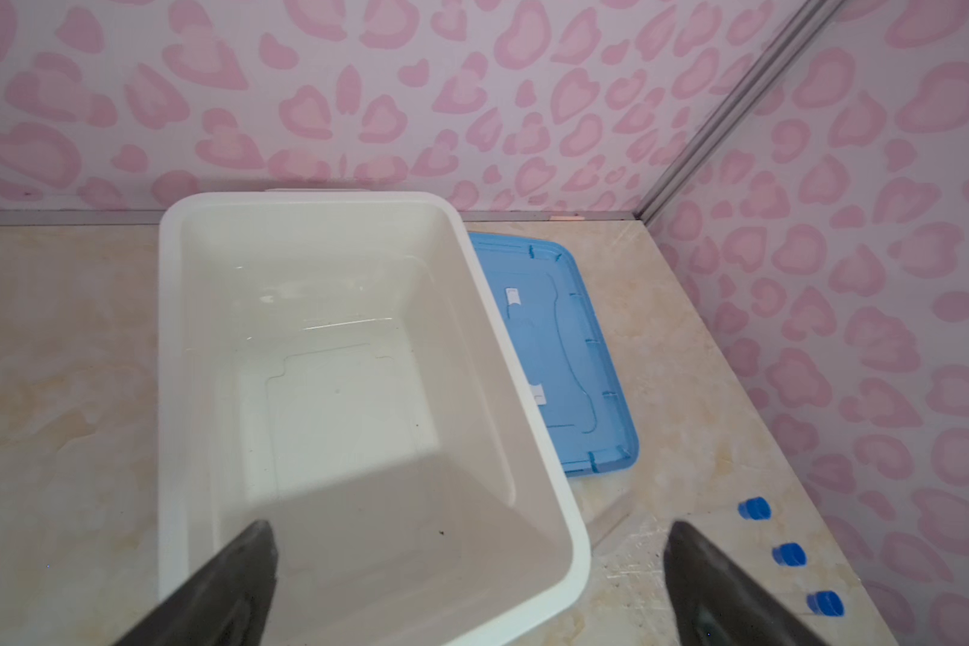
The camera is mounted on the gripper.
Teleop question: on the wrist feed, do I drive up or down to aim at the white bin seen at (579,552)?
In the camera picture, the jaws need to travel toward the white bin seen at (579,552) by going down.
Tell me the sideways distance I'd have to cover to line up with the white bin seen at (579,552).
The lateral offset of the white bin seen at (579,552) from the gripper fingertips is 76 mm to the right.
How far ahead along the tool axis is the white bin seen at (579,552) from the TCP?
The forward offset of the white bin seen at (579,552) from the gripper's fingertips along the tool axis is 108 mm.
